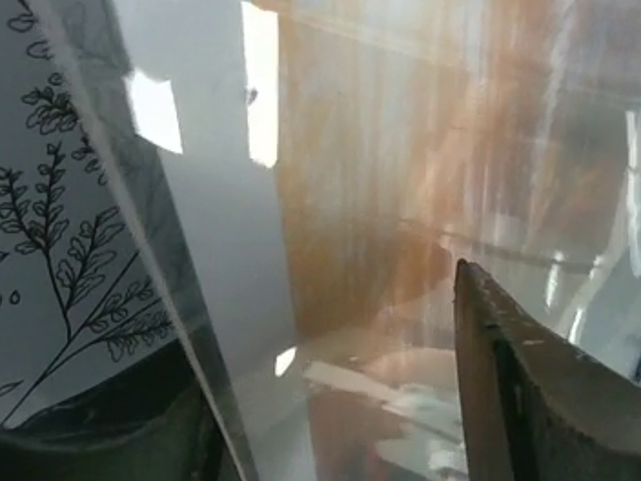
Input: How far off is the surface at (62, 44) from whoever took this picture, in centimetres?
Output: 9.6 centimetres.
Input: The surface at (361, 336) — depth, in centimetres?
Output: I'd estimate 16.3 centimetres.
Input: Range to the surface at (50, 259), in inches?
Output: Roughly 4.4 inches.
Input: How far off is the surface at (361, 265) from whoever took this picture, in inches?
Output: Depth: 5.9 inches.
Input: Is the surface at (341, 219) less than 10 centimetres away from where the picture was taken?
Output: no
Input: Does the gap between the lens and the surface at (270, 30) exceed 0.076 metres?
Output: yes
